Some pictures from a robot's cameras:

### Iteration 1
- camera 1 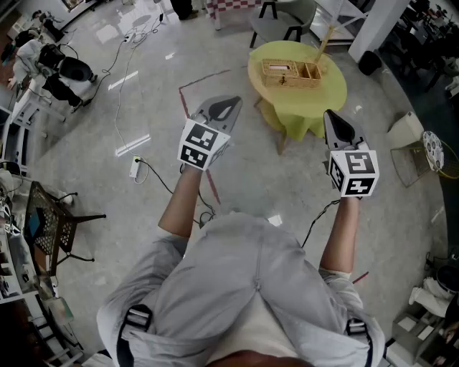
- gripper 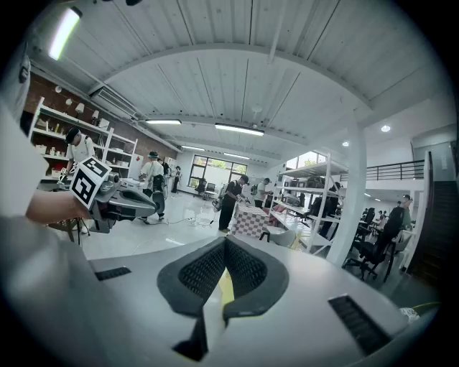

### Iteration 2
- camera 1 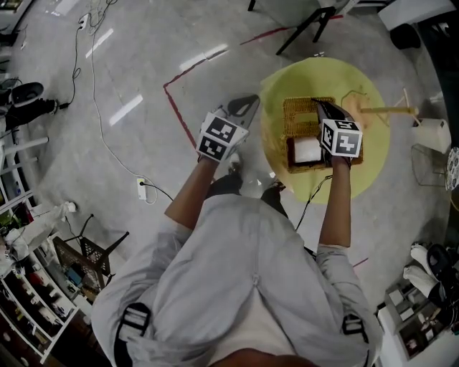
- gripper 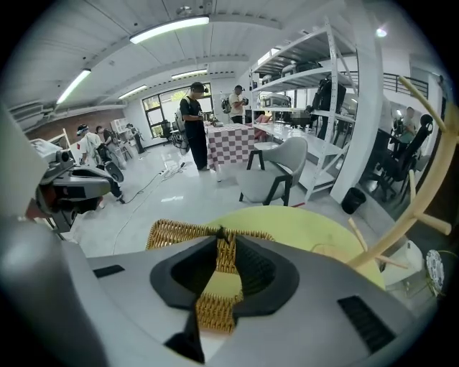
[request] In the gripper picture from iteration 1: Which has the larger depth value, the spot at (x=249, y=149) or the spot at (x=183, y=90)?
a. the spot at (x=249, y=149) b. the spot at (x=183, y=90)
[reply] a.
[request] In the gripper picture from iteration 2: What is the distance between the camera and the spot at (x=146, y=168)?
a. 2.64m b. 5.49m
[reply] a.
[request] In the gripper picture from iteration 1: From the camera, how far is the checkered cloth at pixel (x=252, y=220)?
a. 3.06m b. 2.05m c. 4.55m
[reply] b.
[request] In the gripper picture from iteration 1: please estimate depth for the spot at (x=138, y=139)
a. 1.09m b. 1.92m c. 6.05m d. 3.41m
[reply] d.
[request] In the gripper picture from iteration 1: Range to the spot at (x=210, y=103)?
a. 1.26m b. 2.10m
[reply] b.
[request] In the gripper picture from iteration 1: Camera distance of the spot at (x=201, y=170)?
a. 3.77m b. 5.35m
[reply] b.
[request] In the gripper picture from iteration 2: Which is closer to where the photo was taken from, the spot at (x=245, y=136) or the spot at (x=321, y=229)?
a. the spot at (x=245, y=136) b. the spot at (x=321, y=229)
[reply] b.
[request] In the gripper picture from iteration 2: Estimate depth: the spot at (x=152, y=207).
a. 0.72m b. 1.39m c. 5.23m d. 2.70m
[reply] b.
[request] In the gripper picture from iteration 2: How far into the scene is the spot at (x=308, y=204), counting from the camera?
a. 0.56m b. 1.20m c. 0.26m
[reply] b.
